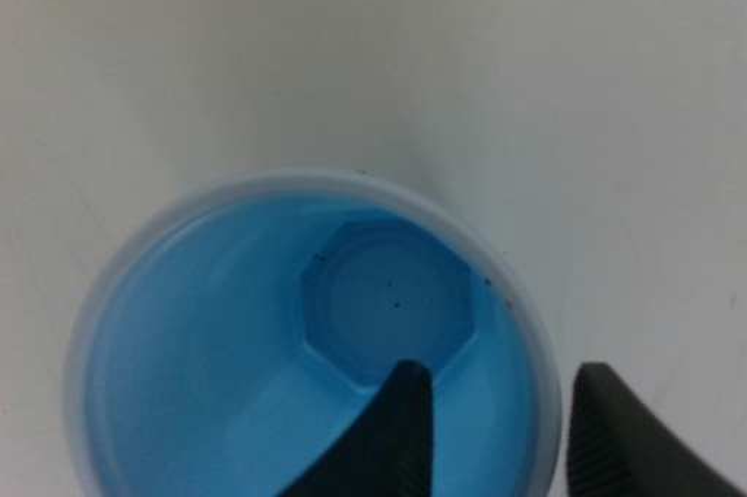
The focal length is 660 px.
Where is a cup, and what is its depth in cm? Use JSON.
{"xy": [294, 353], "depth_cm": 15.9}
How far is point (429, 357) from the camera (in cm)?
16.2
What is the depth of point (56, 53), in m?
0.158
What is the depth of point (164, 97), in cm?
15.9
